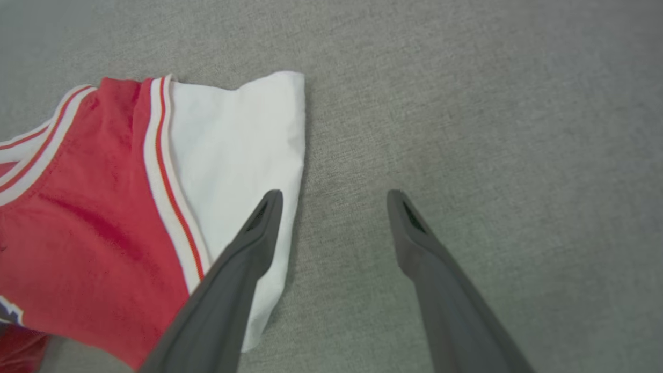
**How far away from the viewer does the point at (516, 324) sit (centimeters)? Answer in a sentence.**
Relative to the camera, the point at (516, 324) sits at a depth of 12.1 centimeters.

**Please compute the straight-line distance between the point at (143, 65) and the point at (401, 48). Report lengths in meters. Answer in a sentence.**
A straight line from the point at (143, 65) to the point at (401, 48) would be 0.170 meters long.

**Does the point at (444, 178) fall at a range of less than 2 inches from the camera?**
nope

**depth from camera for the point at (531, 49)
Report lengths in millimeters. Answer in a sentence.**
From the lens, the point at (531, 49) is about 136 millimeters away.

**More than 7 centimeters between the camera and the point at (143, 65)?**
yep

